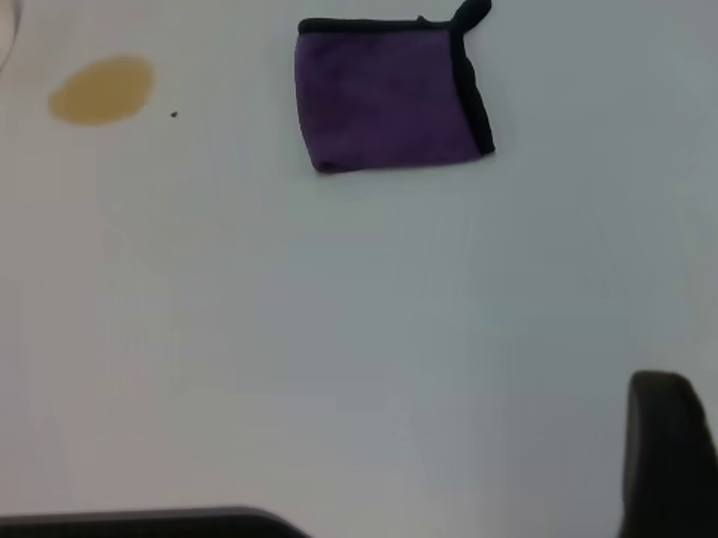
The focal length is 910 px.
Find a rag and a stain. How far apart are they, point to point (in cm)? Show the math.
Rag: pixel (391, 99), depth ≈ 57.9 cm
Stain: pixel (102, 90), depth ≈ 59.5 cm
Gap across the image ≈ 18.7 cm
Depth gap = 59.5 − 57.9 = 1.6 cm
Total distance = √(gap across the image² + depth gap²) = √(18.7² + 1.6²) = 18.8 cm
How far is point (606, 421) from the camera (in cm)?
47.8
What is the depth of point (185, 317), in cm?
51.0
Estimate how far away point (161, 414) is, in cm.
48.2
